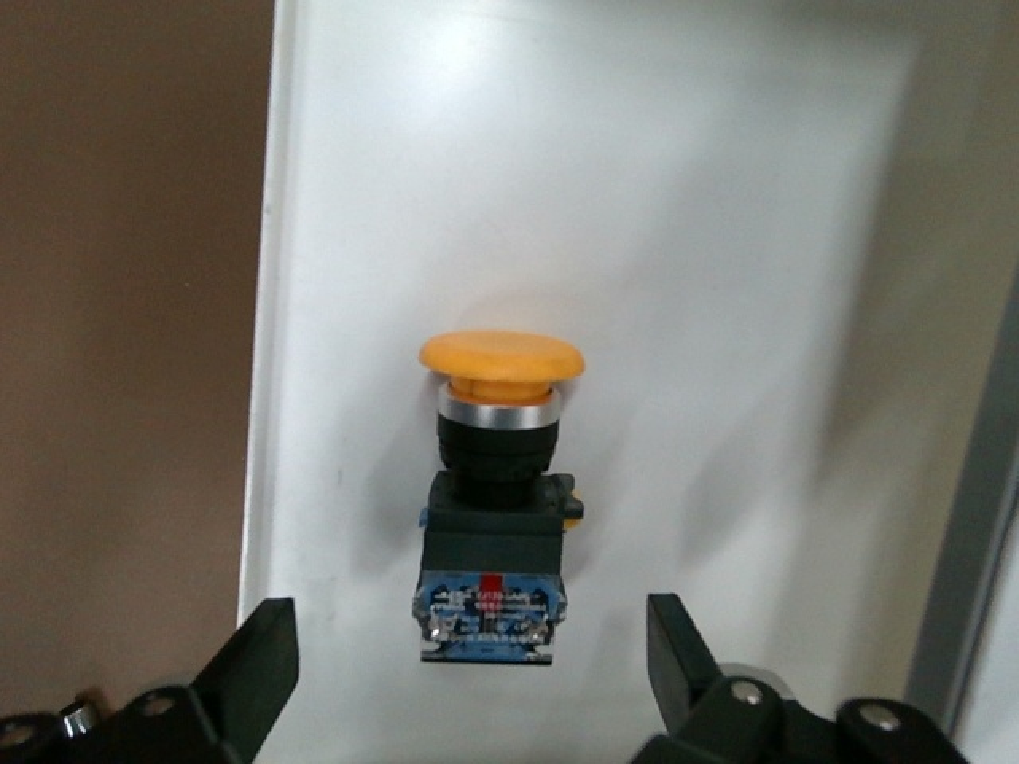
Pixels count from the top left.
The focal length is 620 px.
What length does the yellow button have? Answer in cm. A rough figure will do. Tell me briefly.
Based on the photo, the length of the yellow button is estimated at 4 cm.
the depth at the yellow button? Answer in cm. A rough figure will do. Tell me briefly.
The depth of the yellow button is 15 cm.
